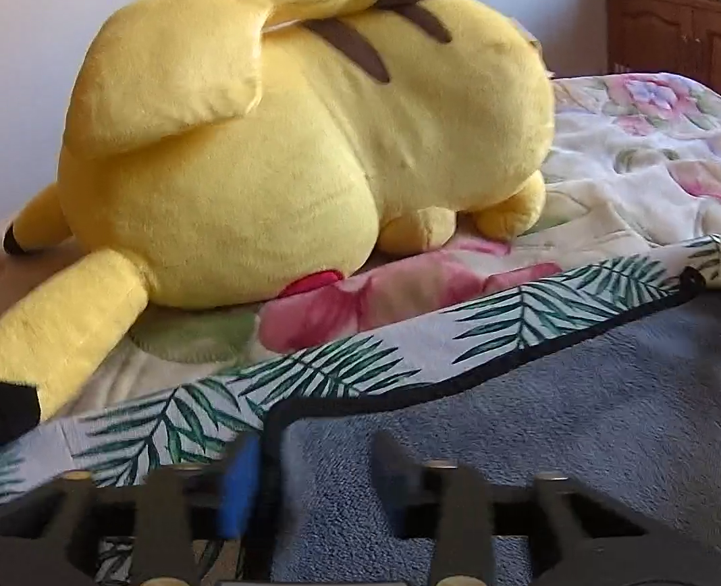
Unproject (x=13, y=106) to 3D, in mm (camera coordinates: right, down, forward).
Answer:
(-893, -513, 1022)

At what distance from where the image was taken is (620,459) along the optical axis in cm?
17.4

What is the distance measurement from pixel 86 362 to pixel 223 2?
233 mm

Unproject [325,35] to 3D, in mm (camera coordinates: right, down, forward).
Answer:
(-22, -183, 323)

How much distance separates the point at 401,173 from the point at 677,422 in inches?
9.30

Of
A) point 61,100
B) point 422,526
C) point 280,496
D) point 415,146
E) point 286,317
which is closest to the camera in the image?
point 422,526

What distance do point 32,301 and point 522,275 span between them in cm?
30.4

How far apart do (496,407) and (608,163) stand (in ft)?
1.41

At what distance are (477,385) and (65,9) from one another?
1316 mm

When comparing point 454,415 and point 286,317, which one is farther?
point 286,317

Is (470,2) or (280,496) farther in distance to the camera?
(470,2)

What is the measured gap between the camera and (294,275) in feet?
1.04

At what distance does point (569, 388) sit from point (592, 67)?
1703mm

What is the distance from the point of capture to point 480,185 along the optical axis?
365 mm

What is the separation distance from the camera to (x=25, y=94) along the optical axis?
1.02m

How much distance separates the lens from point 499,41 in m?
0.34

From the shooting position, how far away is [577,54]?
4.799 ft

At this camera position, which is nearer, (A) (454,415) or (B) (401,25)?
(A) (454,415)

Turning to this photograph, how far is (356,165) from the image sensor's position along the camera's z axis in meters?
0.33

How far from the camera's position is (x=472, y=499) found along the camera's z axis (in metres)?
0.09

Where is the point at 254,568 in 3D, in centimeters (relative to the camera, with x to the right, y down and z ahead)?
(-3.4, 9.1, 14.7)

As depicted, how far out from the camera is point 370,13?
1.080ft

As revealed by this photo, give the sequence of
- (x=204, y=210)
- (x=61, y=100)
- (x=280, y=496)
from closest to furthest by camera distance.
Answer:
1. (x=280, y=496)
2. (x=204, y=210)
3. (x=61, y=100)
